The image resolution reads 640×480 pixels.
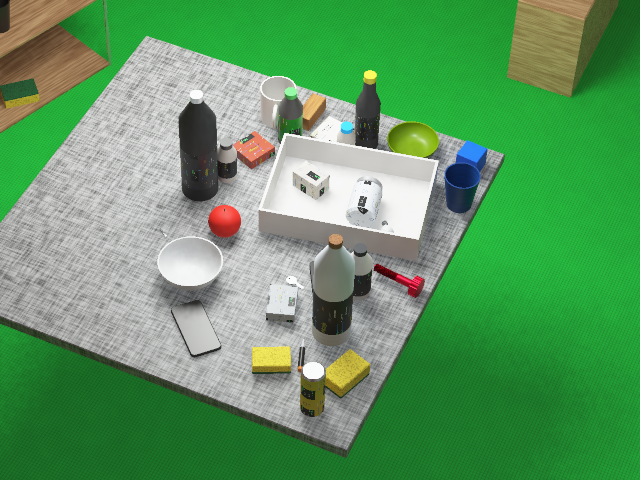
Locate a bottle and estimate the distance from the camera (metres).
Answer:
[290,114], 4.137 metres

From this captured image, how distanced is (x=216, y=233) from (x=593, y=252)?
137.1 cm

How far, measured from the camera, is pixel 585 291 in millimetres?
4804

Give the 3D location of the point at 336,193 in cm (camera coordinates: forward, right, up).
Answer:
(412.2, 4.0, 11.2)

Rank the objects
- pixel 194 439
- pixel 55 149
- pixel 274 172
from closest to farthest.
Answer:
1. pixel 274 172
2. pixel 194 439
3. pixel 55 149

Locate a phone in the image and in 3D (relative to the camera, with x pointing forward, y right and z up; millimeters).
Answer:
[196,328], at (3831, -276, -198)

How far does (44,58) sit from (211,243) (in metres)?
1.662

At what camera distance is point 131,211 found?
4071 millimetres

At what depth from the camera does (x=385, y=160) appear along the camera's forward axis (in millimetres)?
4134

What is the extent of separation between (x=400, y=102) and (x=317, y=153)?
3.834 feet

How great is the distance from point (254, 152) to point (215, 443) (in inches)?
31.21

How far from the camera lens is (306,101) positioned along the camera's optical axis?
427.6cm

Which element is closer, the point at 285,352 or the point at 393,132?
the point at 285,352

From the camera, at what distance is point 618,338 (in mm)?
4696

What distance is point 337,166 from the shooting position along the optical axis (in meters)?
4.181

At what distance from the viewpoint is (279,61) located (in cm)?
539.8

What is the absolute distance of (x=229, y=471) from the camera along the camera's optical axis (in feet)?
14.362

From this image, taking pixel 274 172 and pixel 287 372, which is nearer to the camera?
pixel 287 372

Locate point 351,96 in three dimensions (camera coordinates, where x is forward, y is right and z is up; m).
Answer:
(5.302, 0.098, 0.444)
